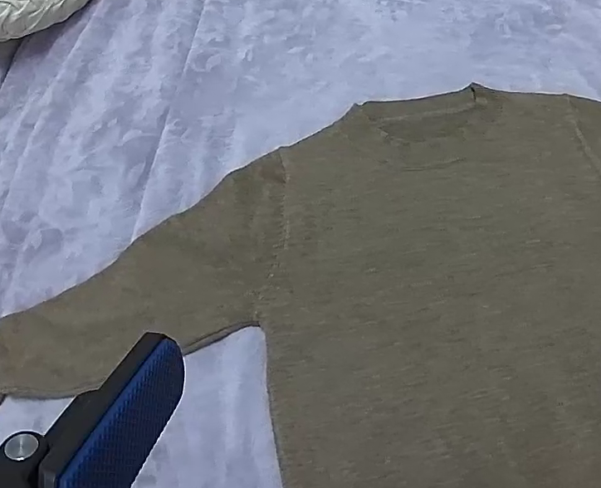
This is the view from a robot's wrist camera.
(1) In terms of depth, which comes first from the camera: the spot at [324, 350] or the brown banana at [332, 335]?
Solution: Not in frame.
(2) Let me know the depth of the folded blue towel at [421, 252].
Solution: Not found.
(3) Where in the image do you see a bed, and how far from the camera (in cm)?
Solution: [472, 23], 57 centimetres
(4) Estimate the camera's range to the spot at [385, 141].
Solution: 54 centimetres.
